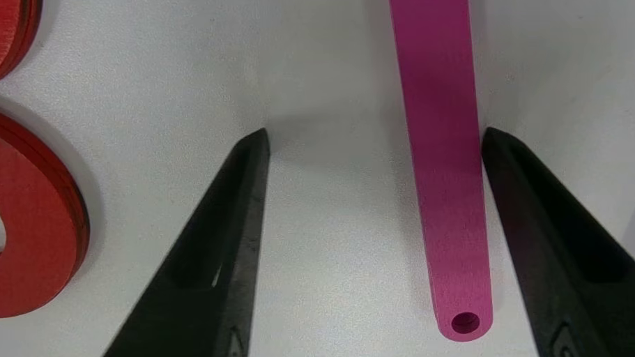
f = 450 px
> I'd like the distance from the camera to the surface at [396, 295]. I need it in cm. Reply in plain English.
The camera is 14.8 centimeters from the surface at [396, 295].
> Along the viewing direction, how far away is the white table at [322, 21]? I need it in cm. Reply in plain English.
Somewhere near 11.1 centimeters.
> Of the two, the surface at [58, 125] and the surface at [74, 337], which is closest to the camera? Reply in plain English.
The surface at [58, 125] is closer to the camera.
